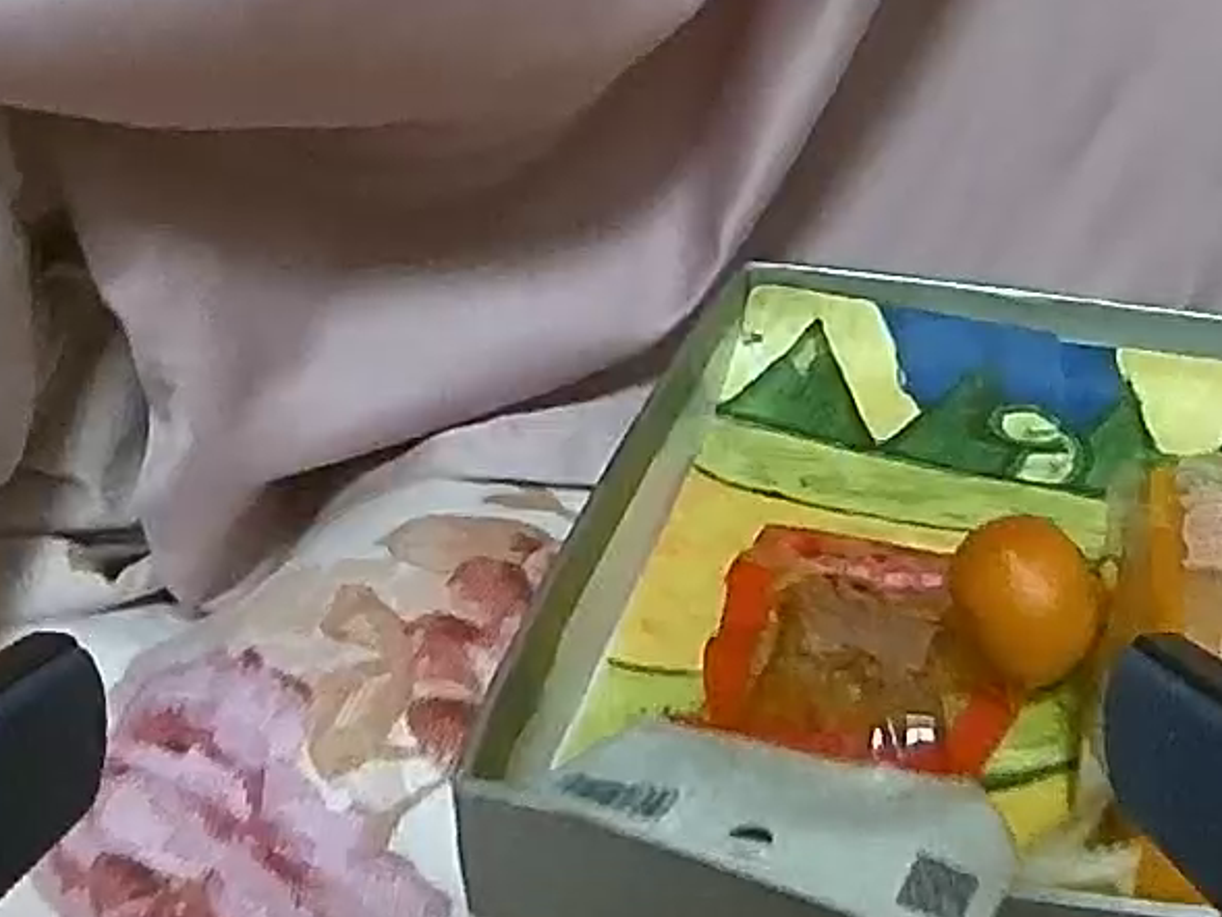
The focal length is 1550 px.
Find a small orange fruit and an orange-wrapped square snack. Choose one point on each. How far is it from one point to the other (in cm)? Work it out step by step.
Small orange fruit: at (1030, 600), depth ≈ 29.5 cm
Orange-wrapped square snack: at (849, 646), depth ≈ 29.0 cm
Difference in the image plane ≈ 3.8 cm
Depth difference = 29.5 - 29.0 = 0.5 cm
Total distance = √(difference in the image plane² + depth difference²) = √(3.8² + 0.5²) = 3.8 cm
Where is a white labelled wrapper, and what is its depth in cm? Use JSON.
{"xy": [787, 818], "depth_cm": 23.7}
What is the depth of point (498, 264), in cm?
46.2
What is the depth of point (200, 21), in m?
0.332
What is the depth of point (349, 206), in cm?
42.7
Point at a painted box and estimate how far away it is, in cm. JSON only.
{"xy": [611, 590], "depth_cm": 34.1}
